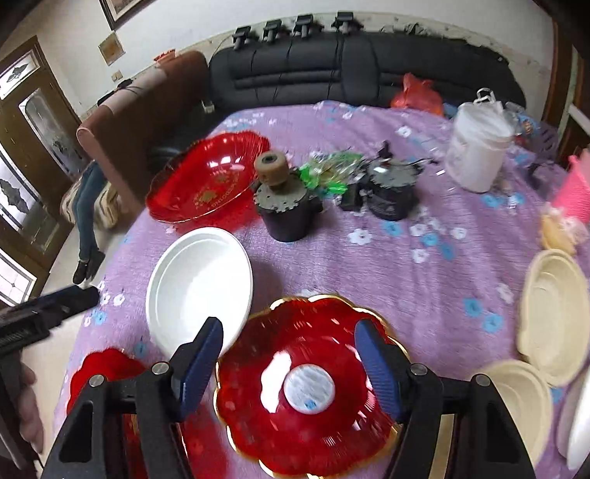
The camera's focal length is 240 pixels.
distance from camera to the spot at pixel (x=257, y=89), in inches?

45.2 inches

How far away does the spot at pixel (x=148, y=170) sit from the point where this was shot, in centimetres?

112.1 centimetres

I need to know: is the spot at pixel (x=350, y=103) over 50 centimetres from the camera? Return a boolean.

true

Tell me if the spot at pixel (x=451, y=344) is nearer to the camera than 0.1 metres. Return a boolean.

false

